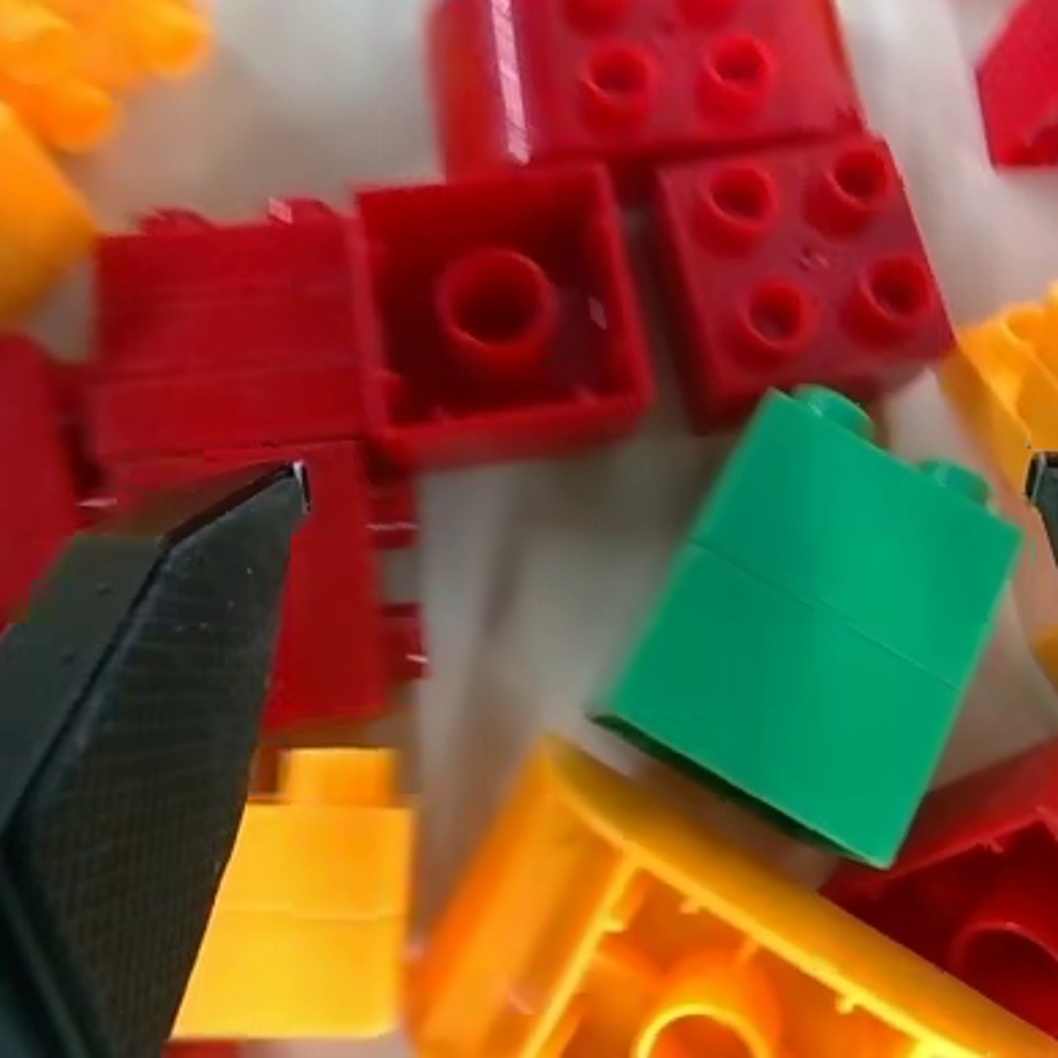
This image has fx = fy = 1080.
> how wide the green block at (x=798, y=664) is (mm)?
About 32 mm
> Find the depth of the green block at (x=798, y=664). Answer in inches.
About 4.2 in
